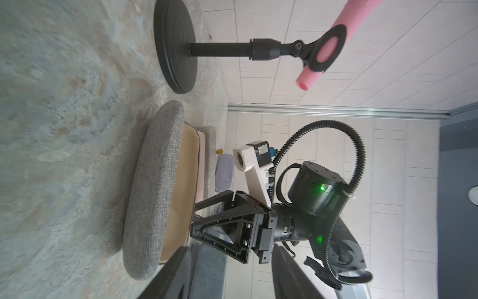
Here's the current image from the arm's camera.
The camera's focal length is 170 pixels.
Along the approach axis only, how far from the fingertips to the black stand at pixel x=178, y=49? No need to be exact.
About 19 cm.

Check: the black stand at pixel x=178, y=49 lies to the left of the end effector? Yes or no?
Yes.

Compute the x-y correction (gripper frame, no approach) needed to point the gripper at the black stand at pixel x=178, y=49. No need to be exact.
Left 7 cm, up 11 cm.

